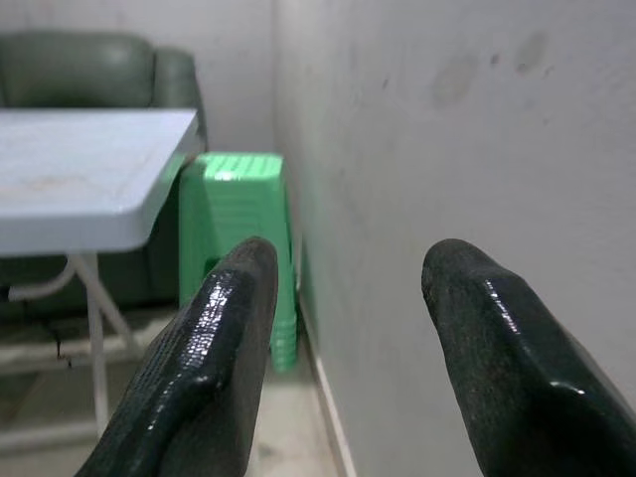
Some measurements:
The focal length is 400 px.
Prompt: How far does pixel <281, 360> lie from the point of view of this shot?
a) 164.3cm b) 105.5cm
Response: b)

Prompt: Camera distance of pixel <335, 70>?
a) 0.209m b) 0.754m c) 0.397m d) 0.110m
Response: b)

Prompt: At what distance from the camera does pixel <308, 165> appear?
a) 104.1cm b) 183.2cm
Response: a)

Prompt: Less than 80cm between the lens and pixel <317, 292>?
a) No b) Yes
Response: a)

